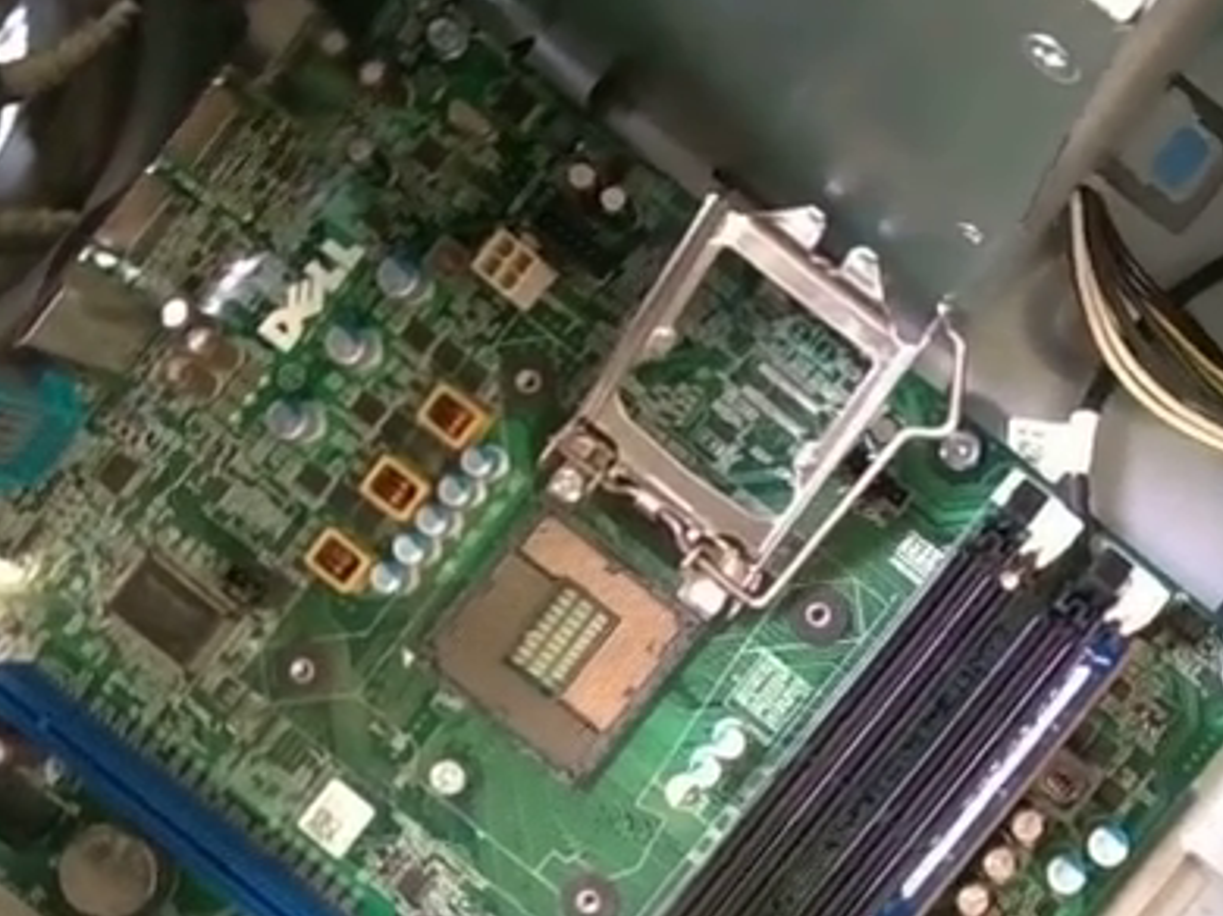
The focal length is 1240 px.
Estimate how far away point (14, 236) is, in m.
0.191
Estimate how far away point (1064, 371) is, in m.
0.258
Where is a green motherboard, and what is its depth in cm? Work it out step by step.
Position in the image: (299, 559)
Opposite edges: (64, 455), (663, 906)
Apparent size = sqrt((663 - 64)**2 + (906 - 455)**2) = 750 px
Actual size ~ 15.5 cm
Depth = focal length * actual size / apparent size = 1240 * 15.5 / 750 = 25.6 cm
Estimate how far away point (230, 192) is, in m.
0.251
